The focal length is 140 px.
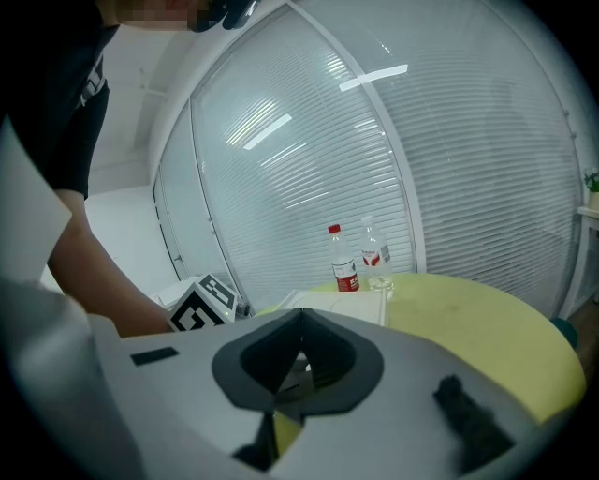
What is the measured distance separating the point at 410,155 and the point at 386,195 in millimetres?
159

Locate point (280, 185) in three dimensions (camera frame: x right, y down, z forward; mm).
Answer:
(-93, -252, 617)

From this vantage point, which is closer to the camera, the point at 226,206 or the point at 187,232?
the point at 226,206

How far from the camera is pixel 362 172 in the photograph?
0.450 metres

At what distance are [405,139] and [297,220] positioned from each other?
1.705ft

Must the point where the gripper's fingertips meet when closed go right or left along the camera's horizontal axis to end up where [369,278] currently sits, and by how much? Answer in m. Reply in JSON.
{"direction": "right", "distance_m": 0.196}

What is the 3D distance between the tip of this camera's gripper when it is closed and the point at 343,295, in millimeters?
242

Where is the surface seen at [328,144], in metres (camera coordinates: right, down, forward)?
(0.107, -0.361, 0.470)

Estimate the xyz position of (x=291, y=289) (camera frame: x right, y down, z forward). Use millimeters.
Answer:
(-51, 275, 767)

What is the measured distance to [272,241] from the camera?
73.1 cm

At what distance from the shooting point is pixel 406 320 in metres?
0.263

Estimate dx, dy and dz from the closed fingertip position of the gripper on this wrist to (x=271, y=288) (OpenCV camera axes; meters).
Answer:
(-0.173, 0.247, 0.741)

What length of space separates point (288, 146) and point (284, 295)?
2.576 ft

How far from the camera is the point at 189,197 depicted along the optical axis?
3.389 ft

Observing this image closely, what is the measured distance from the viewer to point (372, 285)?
357mm

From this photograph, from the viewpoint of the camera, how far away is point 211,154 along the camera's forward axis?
2.553 feet

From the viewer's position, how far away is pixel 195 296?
129 millimetres

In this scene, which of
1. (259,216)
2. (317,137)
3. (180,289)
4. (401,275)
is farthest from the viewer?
(180,289)

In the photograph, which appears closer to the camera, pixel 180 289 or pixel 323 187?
pixel 323 187

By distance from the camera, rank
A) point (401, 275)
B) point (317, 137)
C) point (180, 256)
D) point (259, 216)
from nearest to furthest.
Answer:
point (401, 275), point (317, 137), point (259, 216), point (180, 256)

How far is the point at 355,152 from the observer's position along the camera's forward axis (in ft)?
1.437

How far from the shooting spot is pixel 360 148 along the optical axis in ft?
1.395

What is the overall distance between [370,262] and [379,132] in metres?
0.436

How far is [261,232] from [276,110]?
0.613 metres

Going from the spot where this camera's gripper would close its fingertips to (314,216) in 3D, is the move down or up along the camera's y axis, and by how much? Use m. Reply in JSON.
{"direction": "up", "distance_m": 0.154}

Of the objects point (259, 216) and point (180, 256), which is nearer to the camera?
point (259, 216)

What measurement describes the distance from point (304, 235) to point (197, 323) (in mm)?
539
